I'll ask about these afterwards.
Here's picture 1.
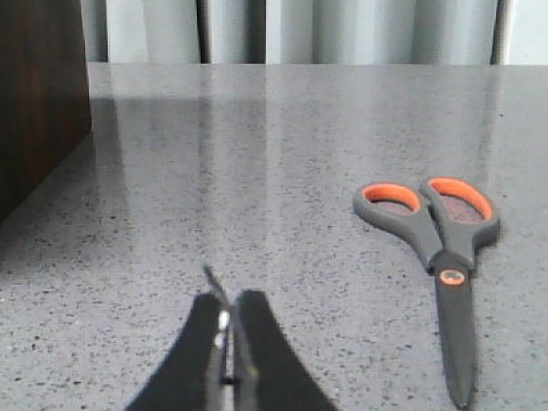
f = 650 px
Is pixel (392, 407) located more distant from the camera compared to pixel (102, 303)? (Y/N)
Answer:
N
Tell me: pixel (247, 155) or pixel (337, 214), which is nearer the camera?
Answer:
pixel (337, 214)
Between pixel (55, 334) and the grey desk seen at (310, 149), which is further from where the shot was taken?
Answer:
the grey desk seen at (310, 149)
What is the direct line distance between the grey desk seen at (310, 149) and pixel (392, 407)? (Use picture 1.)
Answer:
27 cm
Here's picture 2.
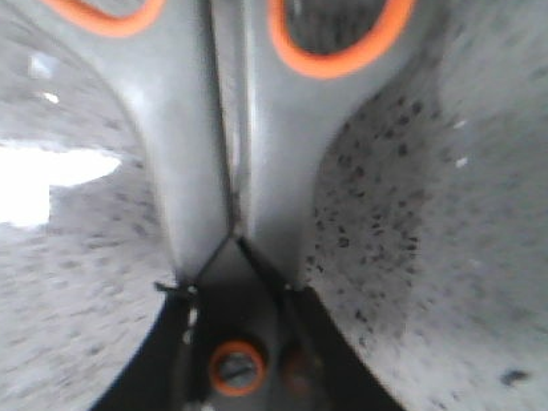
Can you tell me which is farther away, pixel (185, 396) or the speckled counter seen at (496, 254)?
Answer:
the speckled counter seen at (496, 254)
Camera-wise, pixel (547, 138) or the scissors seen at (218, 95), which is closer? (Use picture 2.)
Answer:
the scissors seen at (218, 95)
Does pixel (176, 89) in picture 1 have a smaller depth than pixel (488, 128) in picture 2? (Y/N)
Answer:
N
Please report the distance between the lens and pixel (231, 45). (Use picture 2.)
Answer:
15 cm
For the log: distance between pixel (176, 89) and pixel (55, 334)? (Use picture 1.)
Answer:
40 cm
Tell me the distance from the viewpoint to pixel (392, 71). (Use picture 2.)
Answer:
10 cm
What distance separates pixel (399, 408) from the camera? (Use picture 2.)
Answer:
8 cm
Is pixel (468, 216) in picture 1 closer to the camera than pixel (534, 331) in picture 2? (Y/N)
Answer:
N
